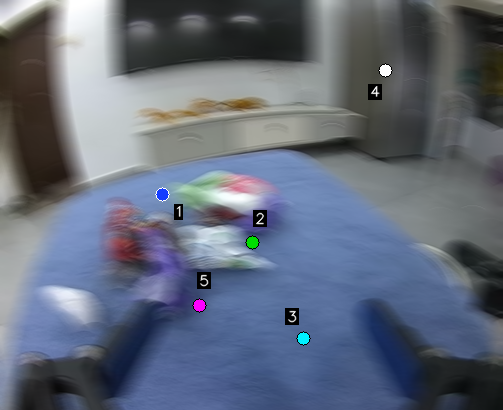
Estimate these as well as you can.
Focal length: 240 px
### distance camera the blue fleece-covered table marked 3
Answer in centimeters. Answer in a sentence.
The blue fleece-covered table marked 3 sits about 18.2 cm away.

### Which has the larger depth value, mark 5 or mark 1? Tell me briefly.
mark 1

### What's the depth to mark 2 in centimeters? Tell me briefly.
Roughly 29.9 cm.

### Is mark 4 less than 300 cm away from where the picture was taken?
Yes.

